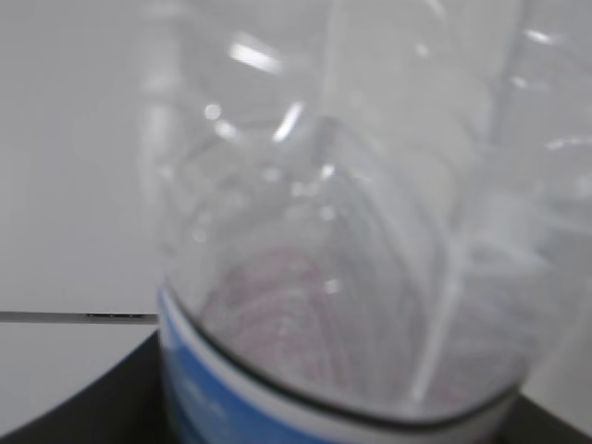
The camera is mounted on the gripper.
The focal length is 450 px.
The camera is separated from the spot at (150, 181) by 0.35 metres.
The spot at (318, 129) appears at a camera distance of 0.36 metres.
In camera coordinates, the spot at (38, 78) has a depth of 0.34 metres.
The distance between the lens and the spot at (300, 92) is 0.35 metres.
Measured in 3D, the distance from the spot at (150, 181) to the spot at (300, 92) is 0.13 metres.
